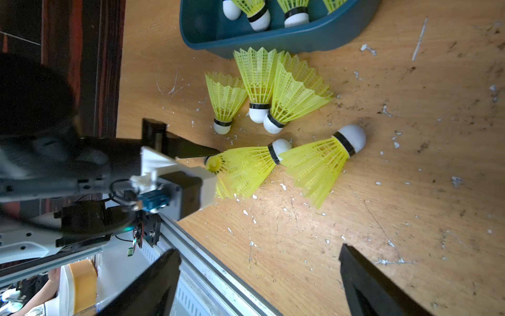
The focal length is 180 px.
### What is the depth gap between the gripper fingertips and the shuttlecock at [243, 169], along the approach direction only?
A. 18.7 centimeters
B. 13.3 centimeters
B.

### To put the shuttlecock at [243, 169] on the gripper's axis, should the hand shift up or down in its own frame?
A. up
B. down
B.

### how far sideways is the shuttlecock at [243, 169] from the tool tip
1.4 centimeters left.

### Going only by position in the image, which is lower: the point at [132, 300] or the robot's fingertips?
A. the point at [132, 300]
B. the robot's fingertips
A.

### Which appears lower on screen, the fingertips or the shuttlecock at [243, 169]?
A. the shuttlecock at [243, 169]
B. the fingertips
B.

